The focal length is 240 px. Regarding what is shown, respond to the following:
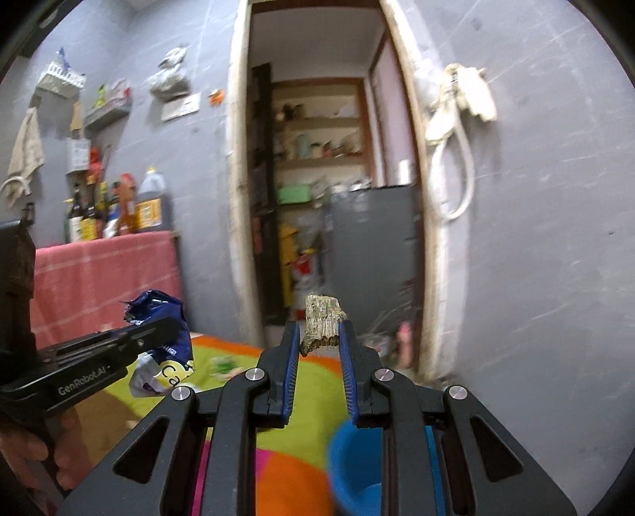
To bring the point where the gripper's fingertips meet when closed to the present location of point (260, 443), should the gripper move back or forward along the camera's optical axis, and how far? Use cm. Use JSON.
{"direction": "forward", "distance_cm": 9.7}

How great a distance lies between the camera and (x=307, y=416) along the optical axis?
0.931 feet

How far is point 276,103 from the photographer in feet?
6.319

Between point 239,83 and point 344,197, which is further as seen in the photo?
point 344,197

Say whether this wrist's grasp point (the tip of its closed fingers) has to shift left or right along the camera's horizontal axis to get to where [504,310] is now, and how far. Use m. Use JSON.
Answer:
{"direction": "right", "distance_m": 0.582}

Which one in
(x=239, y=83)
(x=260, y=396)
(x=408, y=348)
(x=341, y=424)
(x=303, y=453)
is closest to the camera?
(x=260, y=396)

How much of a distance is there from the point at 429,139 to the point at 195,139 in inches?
32.16

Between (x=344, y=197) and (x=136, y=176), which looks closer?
(x=136, y=176)

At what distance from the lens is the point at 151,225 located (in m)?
0.701

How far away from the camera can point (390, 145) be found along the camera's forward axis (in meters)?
1.609

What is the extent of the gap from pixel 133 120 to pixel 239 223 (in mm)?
737

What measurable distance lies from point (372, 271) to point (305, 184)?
1.057 m

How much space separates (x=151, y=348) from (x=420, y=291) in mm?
980

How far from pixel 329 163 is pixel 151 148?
5.174ft

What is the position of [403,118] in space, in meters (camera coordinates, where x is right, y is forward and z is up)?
(0.555, 1.270, 0.928)

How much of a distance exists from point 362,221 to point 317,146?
118.9 cm

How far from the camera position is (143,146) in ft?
2.391

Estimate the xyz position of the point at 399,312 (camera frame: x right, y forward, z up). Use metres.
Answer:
(0.430, 1.173, -0.240)

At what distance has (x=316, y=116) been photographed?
6.272 ft

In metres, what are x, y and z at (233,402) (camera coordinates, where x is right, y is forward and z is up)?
(-0.025, 0.063, -0.042)

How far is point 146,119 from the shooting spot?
70.7 cm

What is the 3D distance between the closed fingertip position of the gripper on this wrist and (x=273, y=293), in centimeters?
158.1

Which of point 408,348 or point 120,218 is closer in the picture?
point 120,218

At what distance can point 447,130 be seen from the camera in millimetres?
609

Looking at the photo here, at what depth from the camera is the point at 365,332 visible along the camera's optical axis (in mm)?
1220

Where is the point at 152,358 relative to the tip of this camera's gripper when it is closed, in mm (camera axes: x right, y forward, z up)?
(-121, 11, -32)

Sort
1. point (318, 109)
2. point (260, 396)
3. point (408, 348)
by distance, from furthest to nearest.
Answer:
point (318, 109)
point (408, 348)
point (260, 396)
